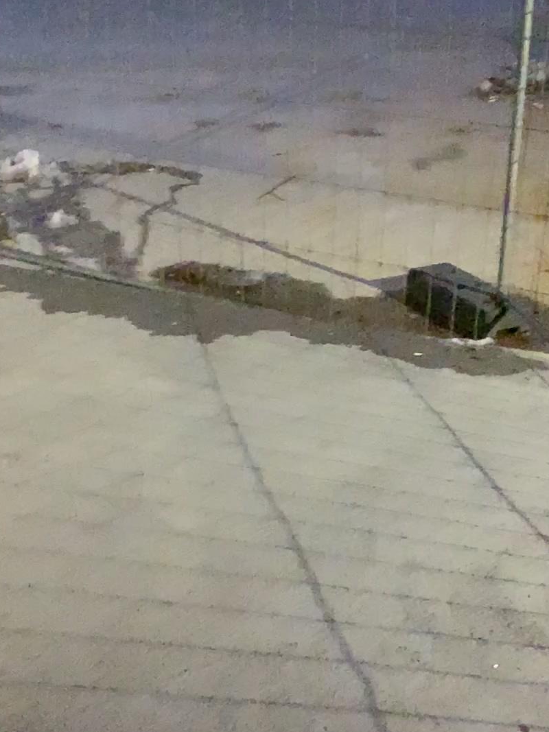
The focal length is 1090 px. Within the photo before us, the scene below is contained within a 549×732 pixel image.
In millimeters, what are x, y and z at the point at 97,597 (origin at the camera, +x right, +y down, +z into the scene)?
(-412, 541, 2548)

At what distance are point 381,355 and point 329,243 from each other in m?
0.60

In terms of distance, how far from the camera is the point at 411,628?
2.40 meters

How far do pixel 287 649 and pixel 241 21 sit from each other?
8.75ft

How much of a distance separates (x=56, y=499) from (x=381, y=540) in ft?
2.99

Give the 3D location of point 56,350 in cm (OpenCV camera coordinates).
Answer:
(-82, -6, 415)

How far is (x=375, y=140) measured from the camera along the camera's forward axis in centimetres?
412

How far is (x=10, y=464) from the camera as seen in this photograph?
3.24 meters

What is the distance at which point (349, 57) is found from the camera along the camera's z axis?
402 centimetres

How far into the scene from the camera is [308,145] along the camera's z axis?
4266mm

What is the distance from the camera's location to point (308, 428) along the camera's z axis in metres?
3.43

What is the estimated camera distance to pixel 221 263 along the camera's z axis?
15.4ft

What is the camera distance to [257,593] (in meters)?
2.55

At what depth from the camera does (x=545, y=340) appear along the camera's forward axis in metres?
4.11

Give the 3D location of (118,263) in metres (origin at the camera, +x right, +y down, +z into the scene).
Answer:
(-0.71, -0.46, 4.98)
